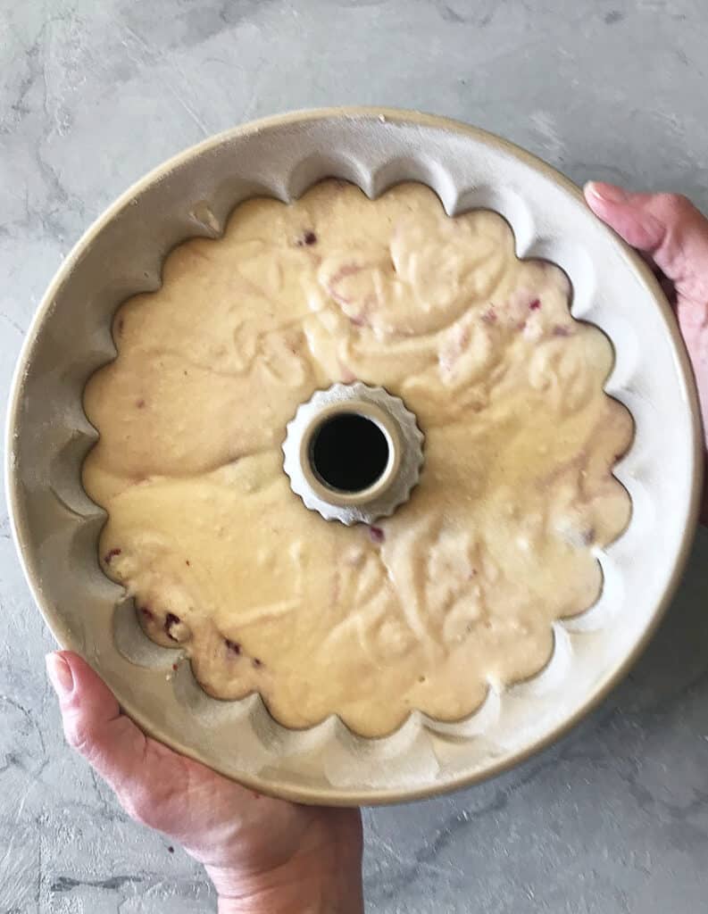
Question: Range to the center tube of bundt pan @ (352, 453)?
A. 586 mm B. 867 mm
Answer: A.

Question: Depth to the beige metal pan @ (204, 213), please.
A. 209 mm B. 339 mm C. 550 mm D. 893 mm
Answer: C.

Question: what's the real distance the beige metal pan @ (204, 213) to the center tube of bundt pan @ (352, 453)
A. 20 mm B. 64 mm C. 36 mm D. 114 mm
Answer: D.

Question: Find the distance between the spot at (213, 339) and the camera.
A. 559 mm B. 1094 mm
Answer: A.

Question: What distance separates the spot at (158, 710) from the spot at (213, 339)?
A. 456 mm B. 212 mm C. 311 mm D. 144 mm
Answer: D.

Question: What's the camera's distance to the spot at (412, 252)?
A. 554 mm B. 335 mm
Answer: A.

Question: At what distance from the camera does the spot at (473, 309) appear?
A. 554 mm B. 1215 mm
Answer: A.

